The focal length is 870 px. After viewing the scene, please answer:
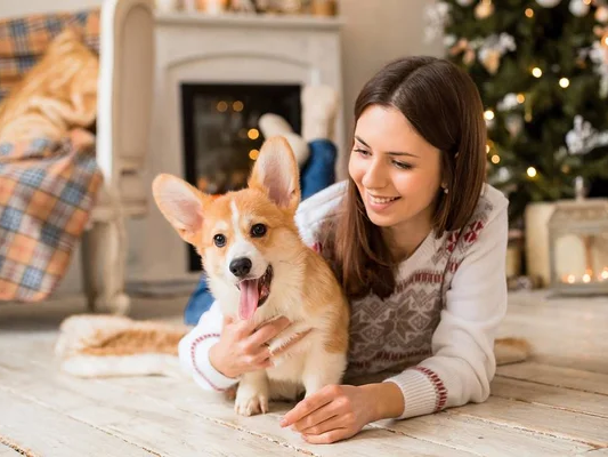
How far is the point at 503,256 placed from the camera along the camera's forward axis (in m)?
1.55

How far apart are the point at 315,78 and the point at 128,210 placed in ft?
5.45

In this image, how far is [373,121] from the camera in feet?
4.61

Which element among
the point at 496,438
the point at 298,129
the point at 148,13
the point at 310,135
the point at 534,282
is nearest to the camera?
the point at 496,438

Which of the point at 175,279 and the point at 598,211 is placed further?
the point at 175,279

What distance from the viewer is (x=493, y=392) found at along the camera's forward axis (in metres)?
1.58

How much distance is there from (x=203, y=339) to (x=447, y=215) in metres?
0.48

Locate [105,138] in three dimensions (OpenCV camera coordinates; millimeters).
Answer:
(-669, -302, 2931)

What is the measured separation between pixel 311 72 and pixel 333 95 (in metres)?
1.72

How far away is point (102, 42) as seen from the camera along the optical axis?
3011 mm

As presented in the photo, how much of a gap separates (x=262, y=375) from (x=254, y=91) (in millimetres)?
3031

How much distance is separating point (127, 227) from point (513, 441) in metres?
3.15

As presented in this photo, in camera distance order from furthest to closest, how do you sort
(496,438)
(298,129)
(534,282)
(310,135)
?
(298,129)
(534,282)
(310,135)
(496,438)

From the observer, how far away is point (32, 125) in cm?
313

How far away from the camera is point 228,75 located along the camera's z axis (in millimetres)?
4254

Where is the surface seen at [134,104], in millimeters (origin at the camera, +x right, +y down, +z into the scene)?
(-591, -431, 3030)

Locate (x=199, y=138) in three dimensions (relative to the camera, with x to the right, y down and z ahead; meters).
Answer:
(-0.52, -0.44, 4.30)

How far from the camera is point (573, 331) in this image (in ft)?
7.66

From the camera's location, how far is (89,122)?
3160mm

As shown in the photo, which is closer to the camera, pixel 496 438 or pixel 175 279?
pixel 496 438

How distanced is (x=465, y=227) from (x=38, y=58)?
244cm

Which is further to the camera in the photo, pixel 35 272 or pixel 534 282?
pixel 534 282

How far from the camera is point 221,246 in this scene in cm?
130
